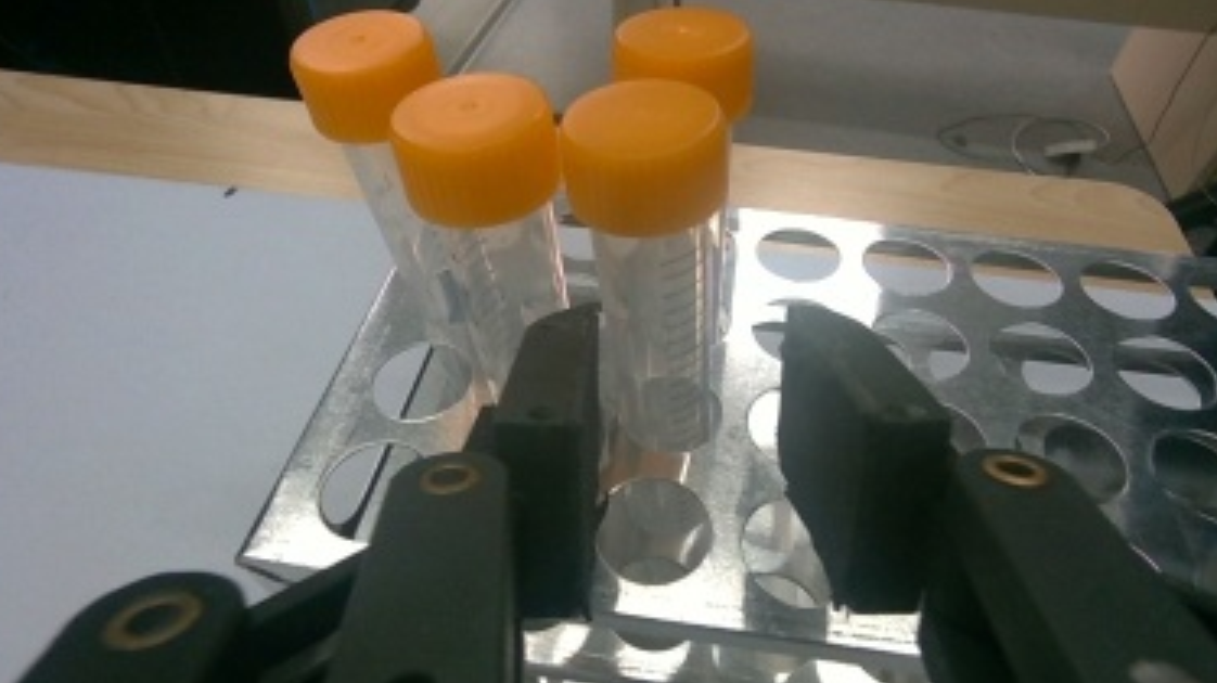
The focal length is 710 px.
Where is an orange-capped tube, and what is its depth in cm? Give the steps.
Pixel: (684, 43)
Endpoints: (620, 28), (753, 73)
Size in the image = sqrt((753 - 620)^2 + (73 - 28)^2) = 140 px
True size ≈ 2.0 cm
Depth = focal length * true size / size in the image = 710 * 2.0 / 140 = 10.1 cm
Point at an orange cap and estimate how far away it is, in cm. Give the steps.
Pixel: (366, 60)
Endpoints: (303, 100), (433, 48)
Size in the image = sqrt((433 - 303)^2 + (100 - 48)^2) = 140 px
True size ≈ 2.1 cm
Depth = focal length * true size / size in the image = 710 * 2.1 / 140 = 10.7 cm
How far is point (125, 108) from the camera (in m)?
0.361
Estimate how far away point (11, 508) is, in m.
0.194
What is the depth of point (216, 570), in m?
0.183
